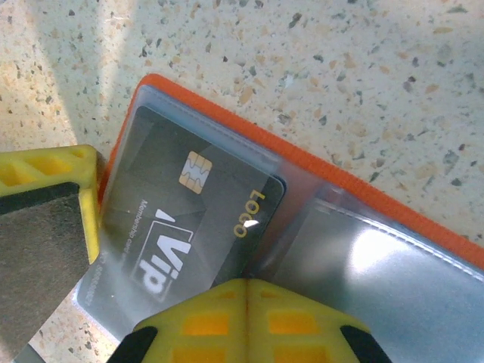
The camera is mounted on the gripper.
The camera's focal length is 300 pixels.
What's the distance to the black credit card from the camera position? Measure in centimeters. -> Around 9.5 centimeters.
To aim the TCP right at the black credit card, is that up or down in the image? -> Up.
Measure the sideways offset of the black credit card from the jaws. Measure in centimeters. -> Left: 1.9 centimeters.
